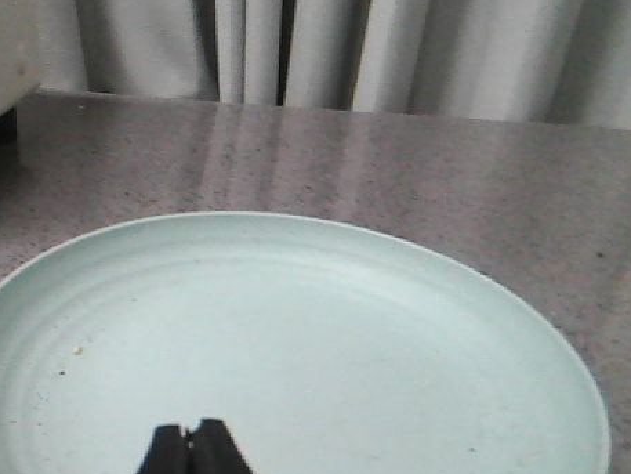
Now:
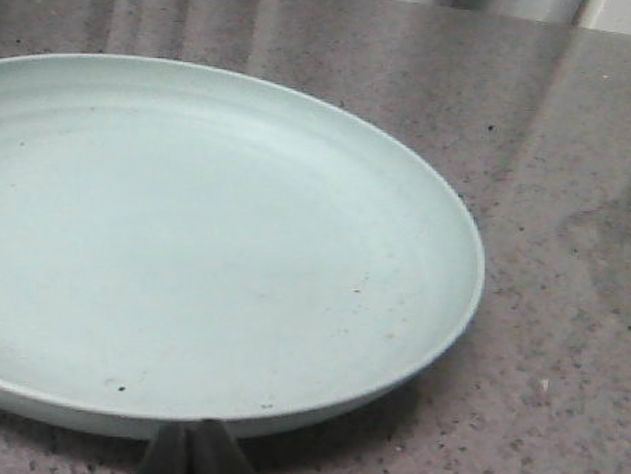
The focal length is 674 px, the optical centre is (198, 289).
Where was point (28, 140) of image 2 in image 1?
[138, 296]
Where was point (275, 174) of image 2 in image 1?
[377, 320]
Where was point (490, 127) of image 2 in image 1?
[599, 254]
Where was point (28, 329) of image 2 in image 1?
out of view
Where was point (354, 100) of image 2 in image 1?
[452, 231]
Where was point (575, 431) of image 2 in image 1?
out of view
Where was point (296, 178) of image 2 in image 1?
[398, 324]
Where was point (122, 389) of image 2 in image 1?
out of view
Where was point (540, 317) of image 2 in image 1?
out of view
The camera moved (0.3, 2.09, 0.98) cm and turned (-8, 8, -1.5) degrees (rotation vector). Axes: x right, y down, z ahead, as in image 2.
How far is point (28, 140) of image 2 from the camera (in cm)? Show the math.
Same point in image 1: (138, 296)
Lens distortion: small
Corrected for the turn = (138, 296) rotated by (8, -8, 1.5) degrees = (41, 197)
Disparity in y = 197 − 140 = 57 px
Pixels from centre = 197 − 289 = -92 px
Depth = (focal length × move down − pixels from centre × move ahead) / disparity = (674 × 2.09 − (-92) × 0.98) / 57 = (1408.66 − (-90.16)) / 57 = 1498.82 / 57 = 26.3 cm
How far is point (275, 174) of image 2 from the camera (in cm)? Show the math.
Same point in image 1: (377, 320)
Lens distortion: small
Corrected for the turn = (377, 320) rotated by (8, -8, 1.5) degrees = (280, 229)
Disparity in y = 229 − 174 = 55 px
Pixels from centre = 229 − 289 = -60 px
Depth = (focal length × move down − pixels from centre × move ahead) / disparity = (674 × 2.09 − (-60) × 0.98) / 55 = (1408.66 − (-58.8)) / 55 = 1467.46 / 55 = 26.7 cm
